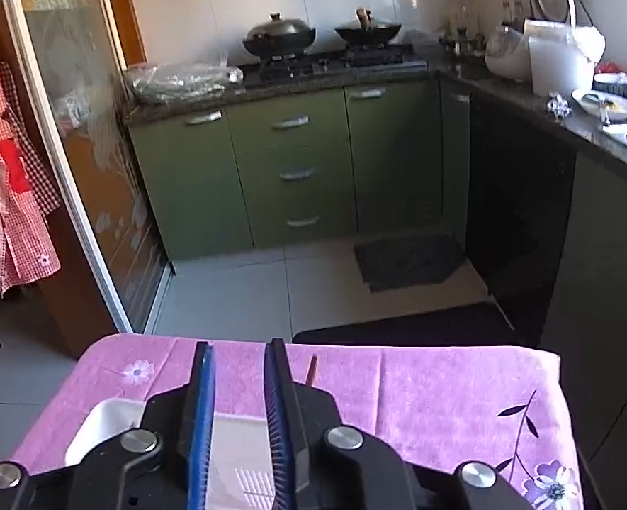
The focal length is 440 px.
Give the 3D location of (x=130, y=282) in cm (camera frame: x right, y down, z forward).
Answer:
(-67.2, 10.4, 151.2)

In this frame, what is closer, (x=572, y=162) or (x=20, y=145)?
(x=572, y=162)

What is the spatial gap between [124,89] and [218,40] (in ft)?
1.80

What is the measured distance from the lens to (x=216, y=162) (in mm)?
1718

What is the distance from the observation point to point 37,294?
1941mm

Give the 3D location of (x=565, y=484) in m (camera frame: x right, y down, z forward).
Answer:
(0.241, 0.203, 0.309)

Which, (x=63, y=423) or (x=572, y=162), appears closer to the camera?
(x=63, y=423)

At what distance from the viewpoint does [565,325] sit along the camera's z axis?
3.348 feet

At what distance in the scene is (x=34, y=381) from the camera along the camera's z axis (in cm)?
142.7

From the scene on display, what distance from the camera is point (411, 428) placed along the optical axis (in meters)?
0.40

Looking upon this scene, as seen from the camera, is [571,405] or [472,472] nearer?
[472,472]

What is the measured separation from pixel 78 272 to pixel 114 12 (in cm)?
119.5

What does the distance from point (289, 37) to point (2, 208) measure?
4.169ft

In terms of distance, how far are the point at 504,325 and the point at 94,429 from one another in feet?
4.91

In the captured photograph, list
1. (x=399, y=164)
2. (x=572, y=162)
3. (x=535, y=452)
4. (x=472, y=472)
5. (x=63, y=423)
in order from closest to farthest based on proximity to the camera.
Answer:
(x=472, y=472) → (x=535, y=452) → (x=63, y=423) → (x=572, y=162) → (x=399, y=164)

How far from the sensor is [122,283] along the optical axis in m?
1.44

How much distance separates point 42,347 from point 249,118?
4.316ft

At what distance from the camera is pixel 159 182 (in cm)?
173.9

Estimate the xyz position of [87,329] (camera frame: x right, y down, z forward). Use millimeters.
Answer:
(-804, 274, 1404)

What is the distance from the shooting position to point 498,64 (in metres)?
1.29

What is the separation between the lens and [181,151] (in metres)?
1.67

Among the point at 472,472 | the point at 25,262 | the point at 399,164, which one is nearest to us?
the point at 472,472

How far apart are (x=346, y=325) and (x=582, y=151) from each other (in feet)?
3.42
